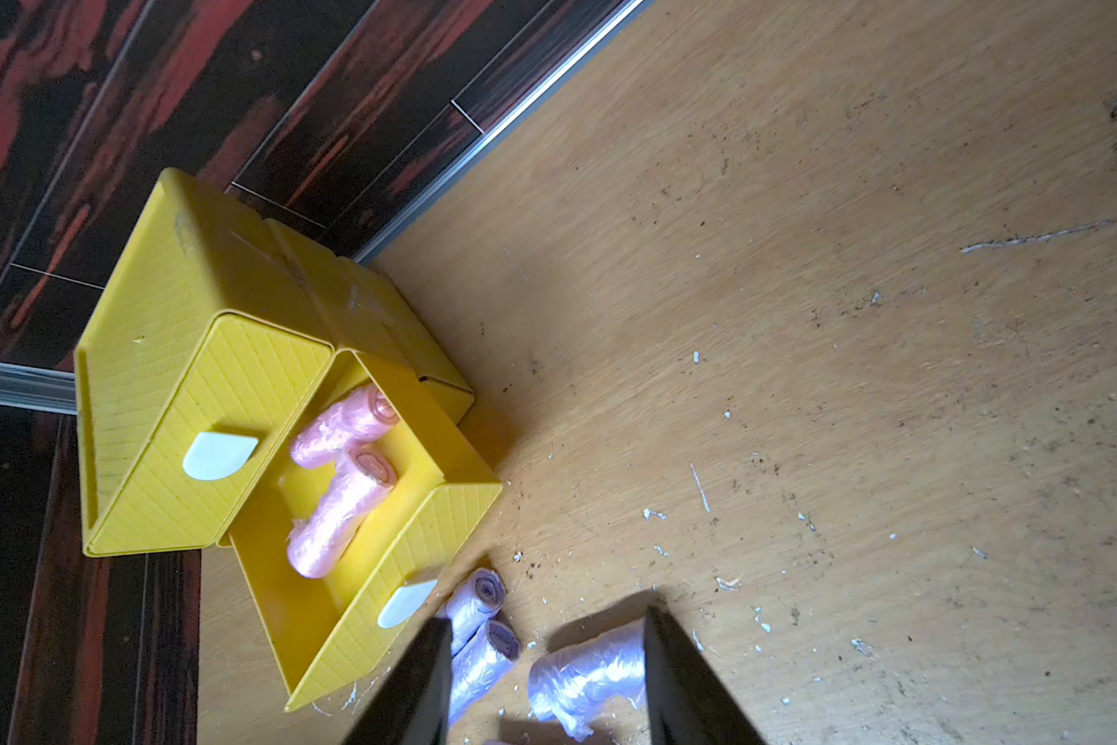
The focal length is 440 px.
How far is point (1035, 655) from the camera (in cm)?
21.0
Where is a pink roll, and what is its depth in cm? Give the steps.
Location: (364, 480)
Edge pixels: (293, 567), (377, 453)
Apparent size = √((377 − 293)² + (567 − 453)²) = 142 px
Physical size ≈ 10.3 cm
Depth = focal length × physical size ÷ apparent size = 440 × 10.3 ÷ 142 = 31.9 cm
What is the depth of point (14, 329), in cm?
54.5
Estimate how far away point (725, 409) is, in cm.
30.6
